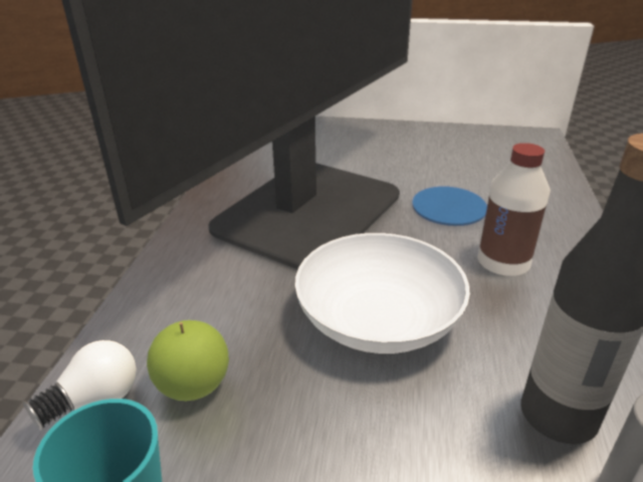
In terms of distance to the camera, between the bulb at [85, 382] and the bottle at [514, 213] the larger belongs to the bottle.
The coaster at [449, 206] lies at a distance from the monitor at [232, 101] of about 12.8 in.
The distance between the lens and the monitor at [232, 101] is 19.6 in.
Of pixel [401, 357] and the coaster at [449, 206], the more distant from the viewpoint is the coaster at [449, 206].
